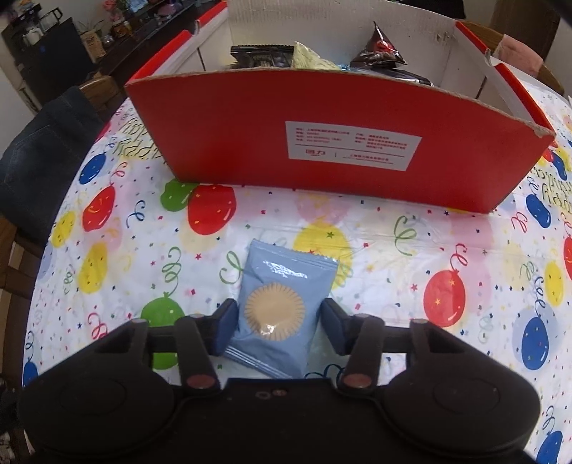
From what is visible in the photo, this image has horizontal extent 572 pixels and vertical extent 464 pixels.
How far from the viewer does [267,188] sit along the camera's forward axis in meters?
0.21

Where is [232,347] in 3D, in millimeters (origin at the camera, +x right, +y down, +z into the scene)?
(-27, 58, 139)

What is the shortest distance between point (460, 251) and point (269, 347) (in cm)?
15.9

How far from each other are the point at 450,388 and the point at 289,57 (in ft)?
0.79

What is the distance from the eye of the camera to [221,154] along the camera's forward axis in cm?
17.9

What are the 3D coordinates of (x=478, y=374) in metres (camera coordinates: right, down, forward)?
(0.052, 0.034, 0.049)

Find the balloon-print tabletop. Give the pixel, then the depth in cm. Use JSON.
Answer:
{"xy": [393, 250], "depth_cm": 17.9}

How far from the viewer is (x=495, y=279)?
0.16 m

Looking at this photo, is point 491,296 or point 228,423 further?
point 491,296

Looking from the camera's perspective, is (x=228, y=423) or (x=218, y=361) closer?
(x=228, y=423)

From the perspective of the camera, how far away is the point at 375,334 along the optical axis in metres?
0.08

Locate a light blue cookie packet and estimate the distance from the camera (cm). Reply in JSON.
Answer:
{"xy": [282, 306], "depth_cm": 14.4}

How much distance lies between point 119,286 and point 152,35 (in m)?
3.26

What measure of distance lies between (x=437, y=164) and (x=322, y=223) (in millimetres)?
93

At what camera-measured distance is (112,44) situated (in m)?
1.59

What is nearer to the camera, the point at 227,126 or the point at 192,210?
the point at 227,126

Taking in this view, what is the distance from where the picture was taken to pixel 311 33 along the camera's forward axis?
0.24 metres

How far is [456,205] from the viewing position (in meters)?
0.18

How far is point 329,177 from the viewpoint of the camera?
184 mm
